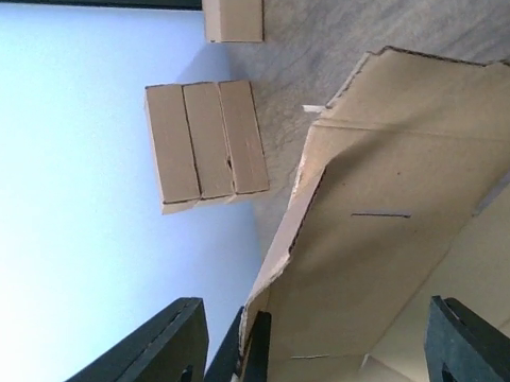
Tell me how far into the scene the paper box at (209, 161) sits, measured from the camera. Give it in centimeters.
62 centimeters
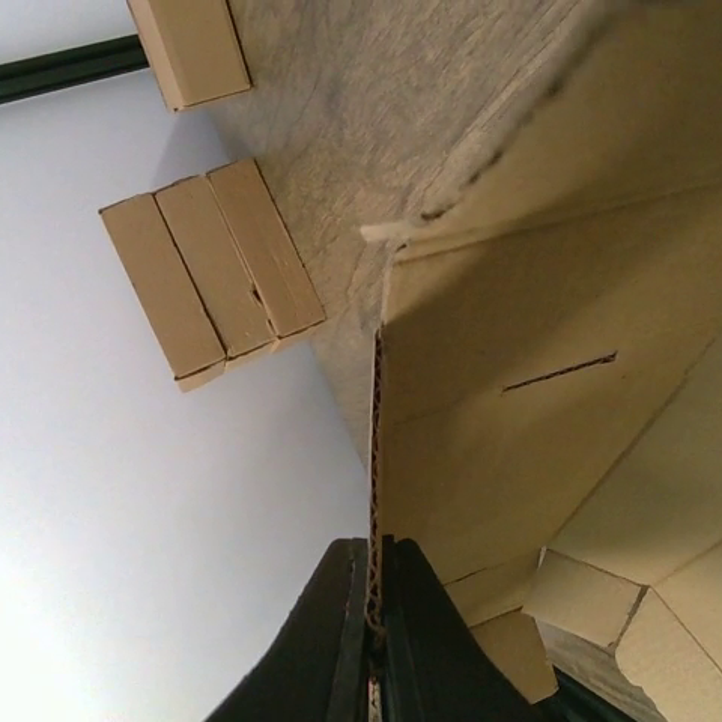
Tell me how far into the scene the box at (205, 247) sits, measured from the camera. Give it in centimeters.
57 centimeters
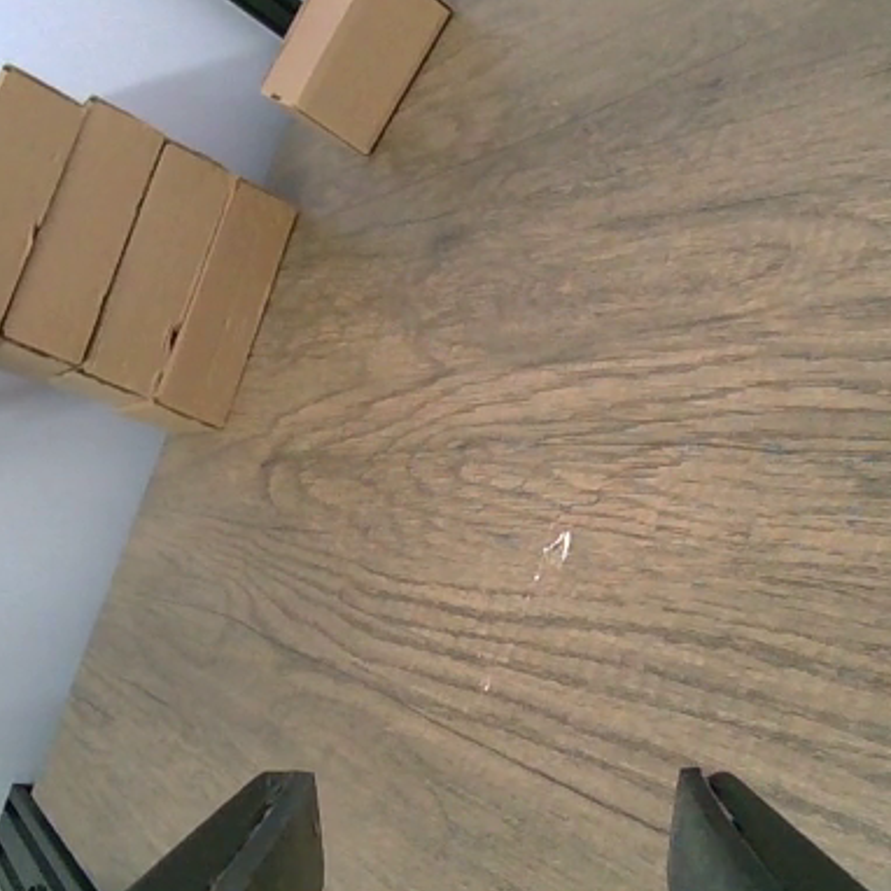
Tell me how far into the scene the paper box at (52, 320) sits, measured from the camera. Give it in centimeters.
60 centimeters
